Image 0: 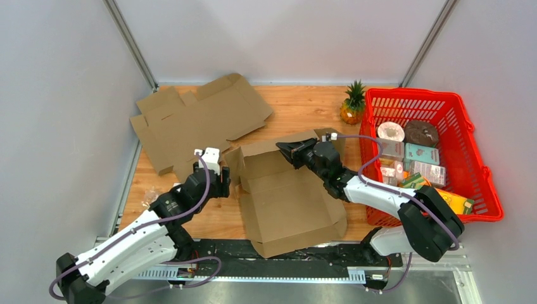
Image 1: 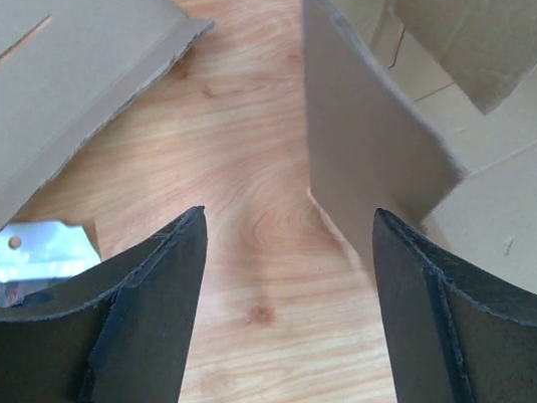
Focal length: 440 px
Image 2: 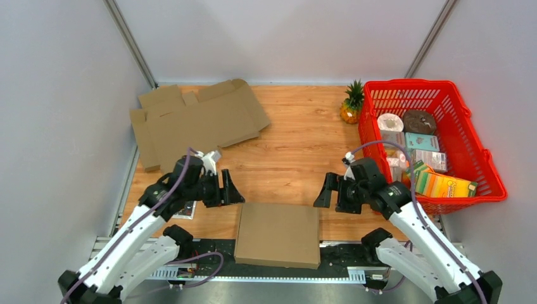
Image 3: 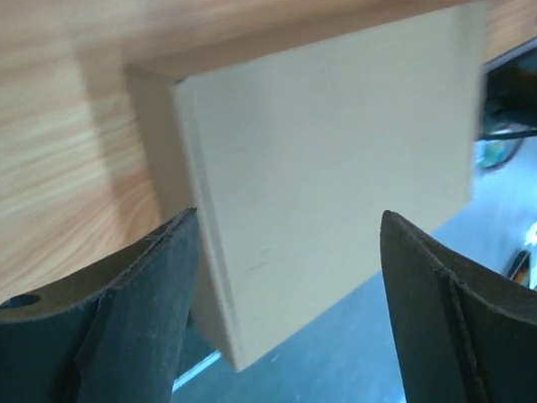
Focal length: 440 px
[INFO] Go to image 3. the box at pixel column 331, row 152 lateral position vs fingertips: Right by 25 mm.
